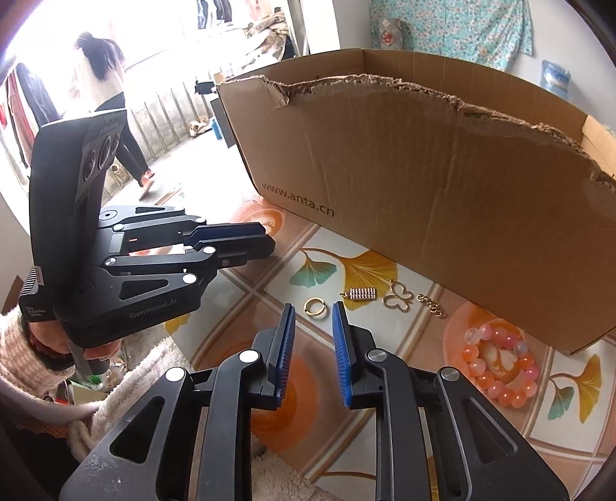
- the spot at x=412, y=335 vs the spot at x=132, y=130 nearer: The spot at x=412, y=335
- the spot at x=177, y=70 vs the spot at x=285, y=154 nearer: The spot at x=285, y=154
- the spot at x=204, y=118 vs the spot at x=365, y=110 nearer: The spot at x=365, y=110
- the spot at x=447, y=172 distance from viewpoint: 91 mm
